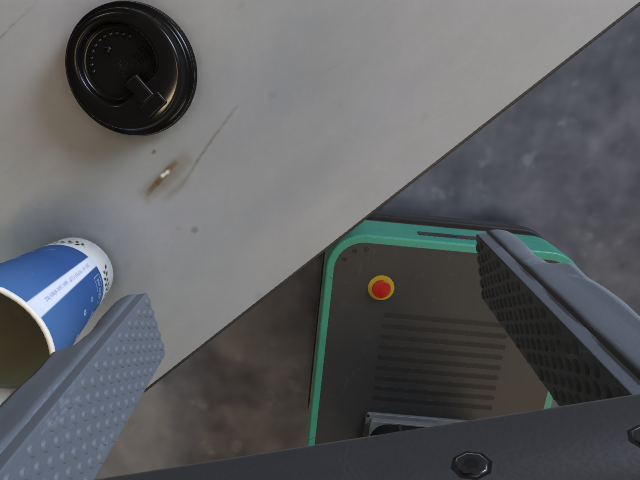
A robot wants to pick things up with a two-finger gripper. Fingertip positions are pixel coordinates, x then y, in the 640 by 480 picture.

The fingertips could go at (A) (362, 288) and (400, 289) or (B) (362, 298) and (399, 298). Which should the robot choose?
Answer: A

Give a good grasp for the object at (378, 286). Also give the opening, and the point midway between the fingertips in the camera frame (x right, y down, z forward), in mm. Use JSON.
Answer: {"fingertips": [[365, 292], [396, 284]], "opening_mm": 58, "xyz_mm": [111, 88, 983]}

